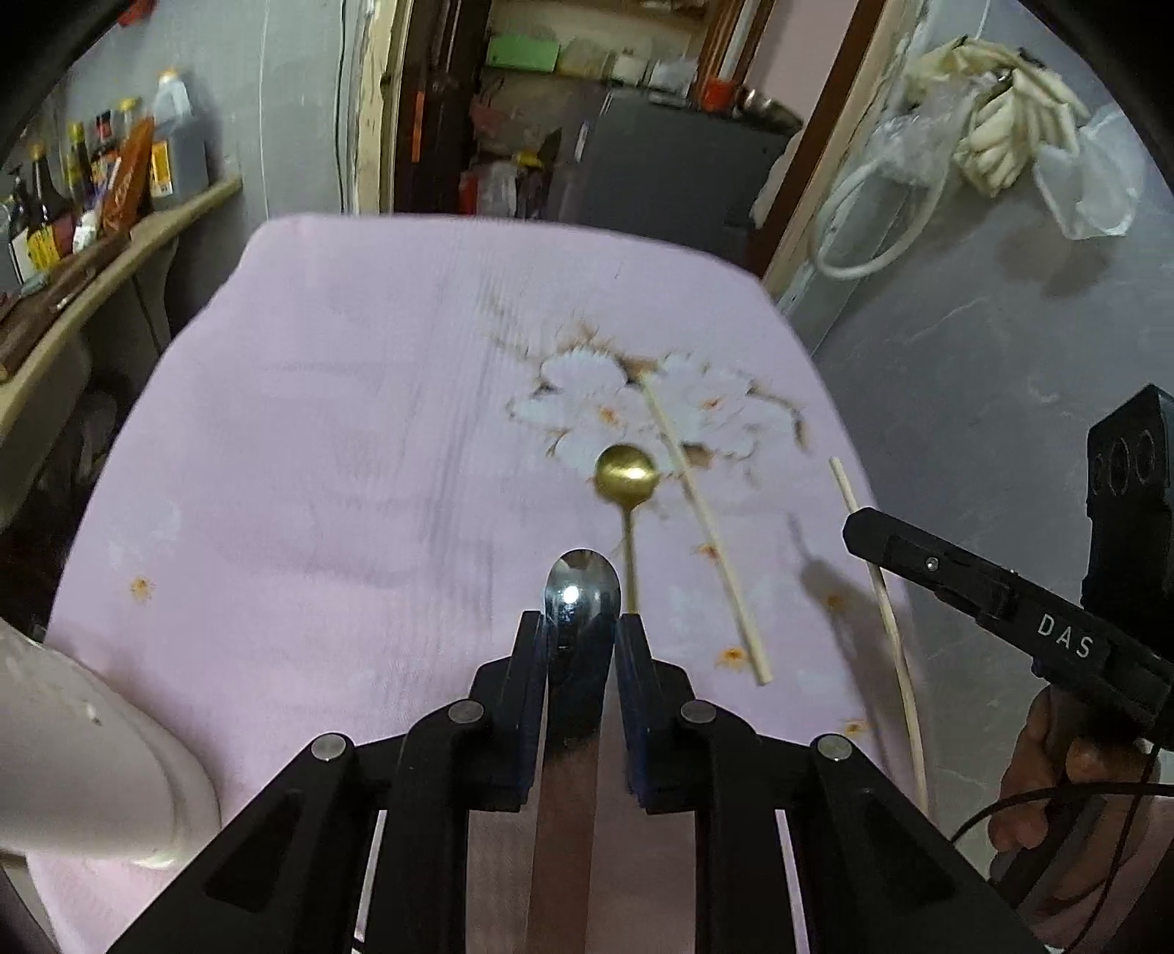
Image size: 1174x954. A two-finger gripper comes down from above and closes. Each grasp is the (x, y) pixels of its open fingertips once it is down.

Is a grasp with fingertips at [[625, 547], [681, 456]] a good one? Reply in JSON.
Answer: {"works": false, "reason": "slips"}

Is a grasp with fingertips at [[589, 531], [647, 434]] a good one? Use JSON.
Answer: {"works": true}

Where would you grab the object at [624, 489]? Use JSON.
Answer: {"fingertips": [[574, 458], [673, 500]]}

